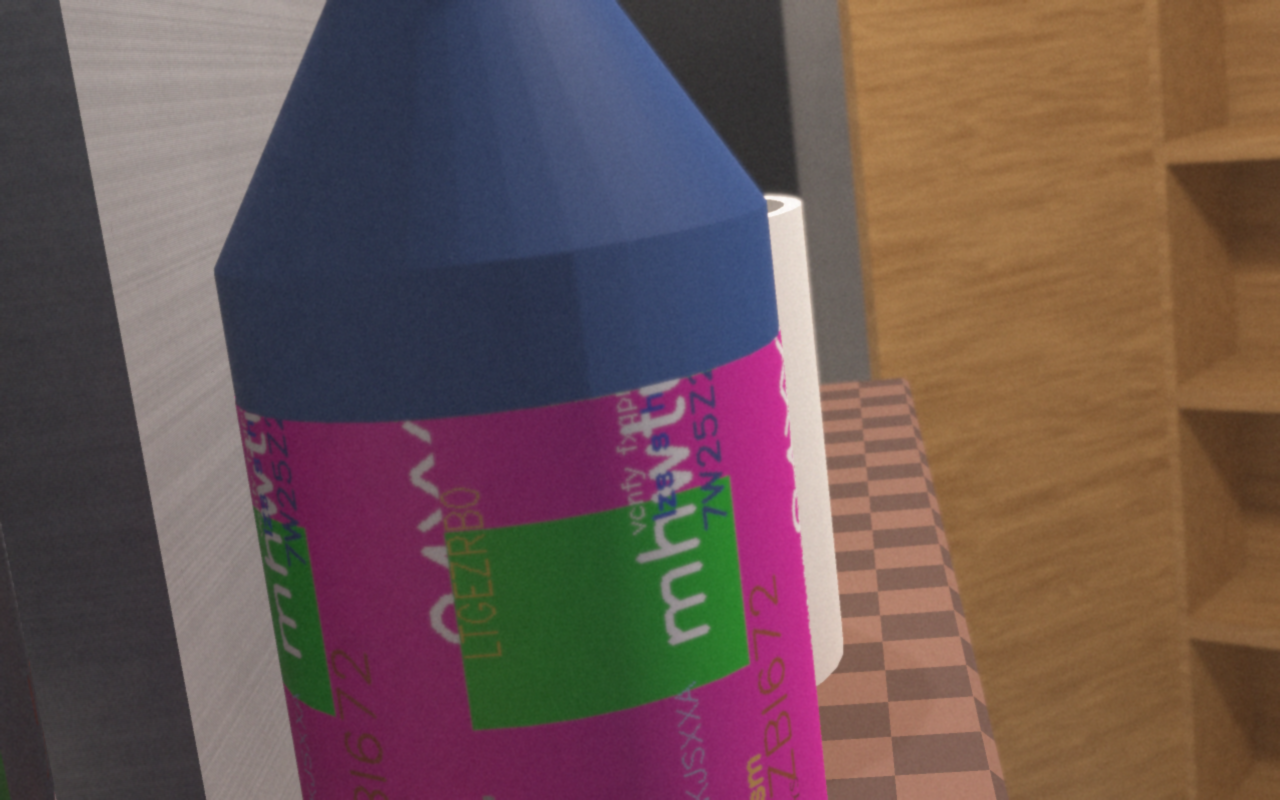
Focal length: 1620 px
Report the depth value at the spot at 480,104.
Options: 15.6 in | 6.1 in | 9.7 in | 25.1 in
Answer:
6.1 in
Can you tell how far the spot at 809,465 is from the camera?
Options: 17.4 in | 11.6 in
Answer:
11.6 in
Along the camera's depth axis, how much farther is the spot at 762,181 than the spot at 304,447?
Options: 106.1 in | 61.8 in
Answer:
106.1 in
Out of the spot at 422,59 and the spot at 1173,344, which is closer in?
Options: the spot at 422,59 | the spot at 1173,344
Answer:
the spot at 422,59
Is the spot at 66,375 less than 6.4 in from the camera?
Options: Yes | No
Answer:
No
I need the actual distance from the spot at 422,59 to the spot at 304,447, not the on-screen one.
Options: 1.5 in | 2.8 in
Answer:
1.5 in
